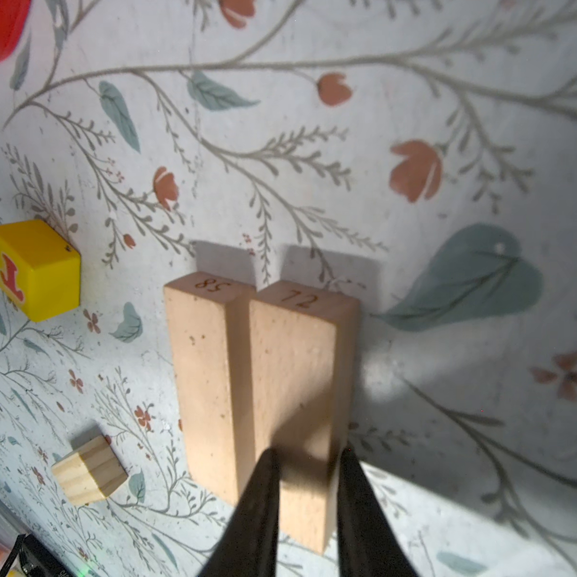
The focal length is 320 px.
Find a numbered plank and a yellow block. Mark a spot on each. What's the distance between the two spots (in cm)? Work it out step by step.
Numbered plank: pixel (206, 299), depth ≈ 8.9 cm
Yellow block: pixel (35, 261), depth ≈ 12.8 cm
Gap in the image plane ≈ 8.0 cm
Depth gap = 12.8 − 8.9 = 3.9 cm
Distance = √(gap in the image plane² + depth gap²) = √(8.0² + 3.9²) = 8.9 cm
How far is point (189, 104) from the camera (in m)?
0.090
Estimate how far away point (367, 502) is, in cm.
7.3
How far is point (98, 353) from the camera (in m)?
0.160
